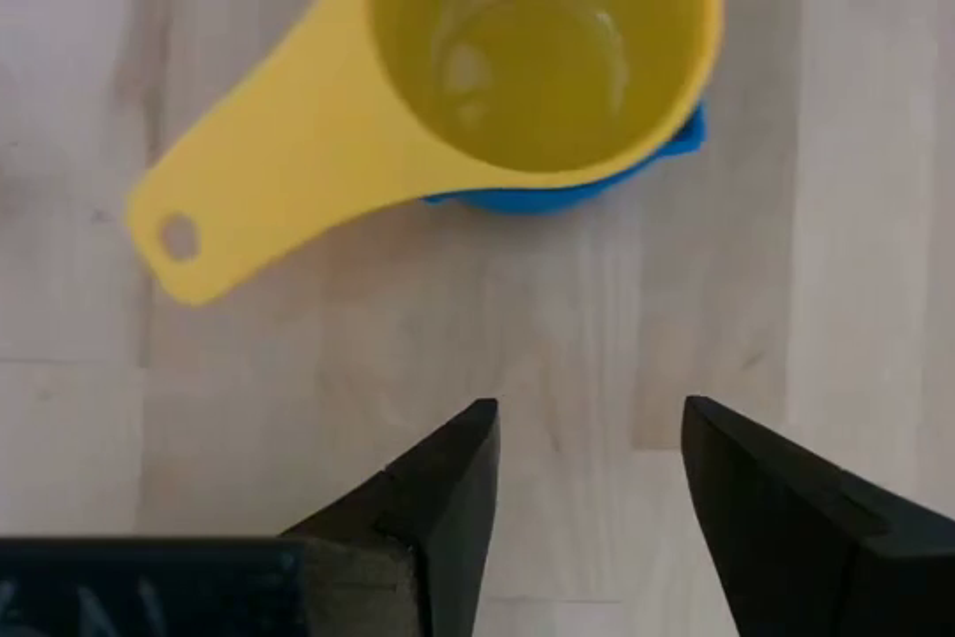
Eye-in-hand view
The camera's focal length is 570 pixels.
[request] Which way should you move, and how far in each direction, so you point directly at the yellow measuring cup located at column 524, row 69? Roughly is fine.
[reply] left 13mm, up 66mm
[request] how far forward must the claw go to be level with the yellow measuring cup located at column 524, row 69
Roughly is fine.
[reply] ~77mm
